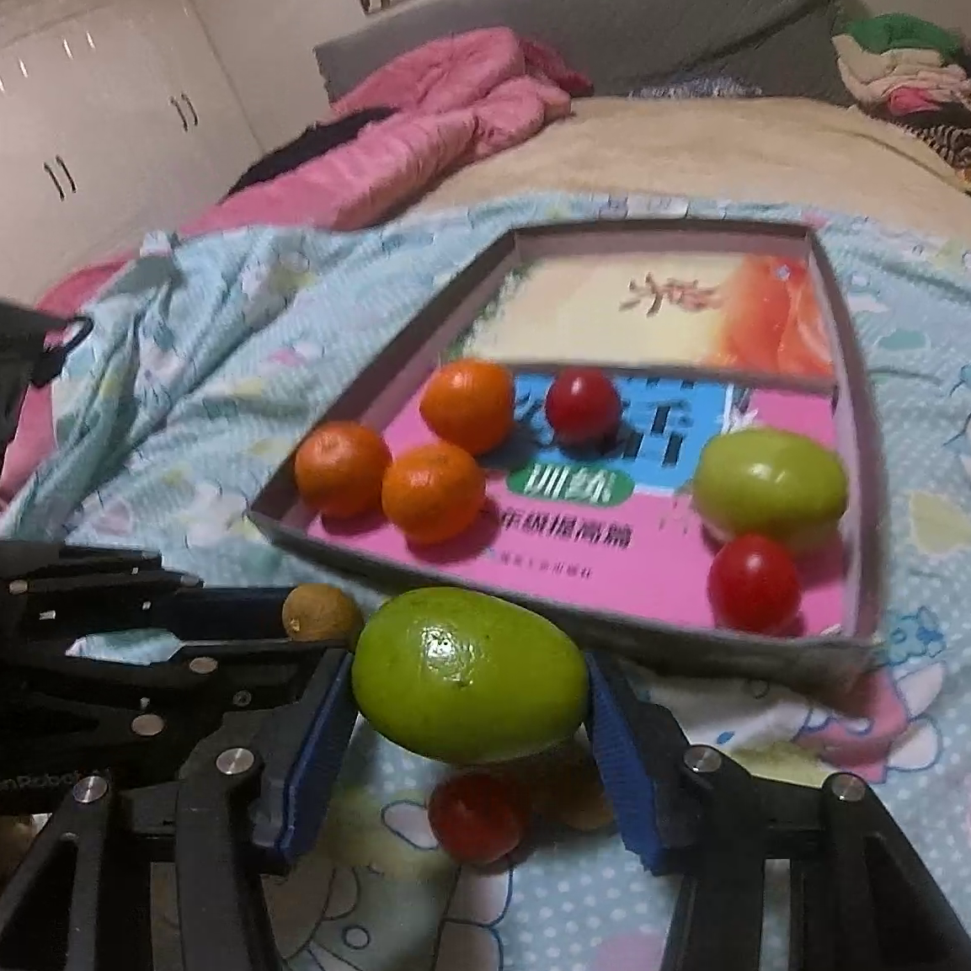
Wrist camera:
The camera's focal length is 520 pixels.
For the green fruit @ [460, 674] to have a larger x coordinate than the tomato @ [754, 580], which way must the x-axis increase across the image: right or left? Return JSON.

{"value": "left"}

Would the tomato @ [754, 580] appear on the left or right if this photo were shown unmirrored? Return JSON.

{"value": "right"}

